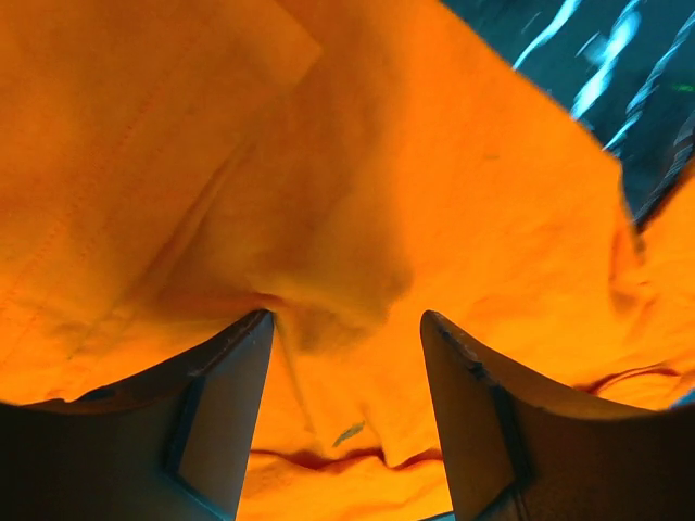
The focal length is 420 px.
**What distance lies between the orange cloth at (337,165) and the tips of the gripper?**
roughly 54 mm

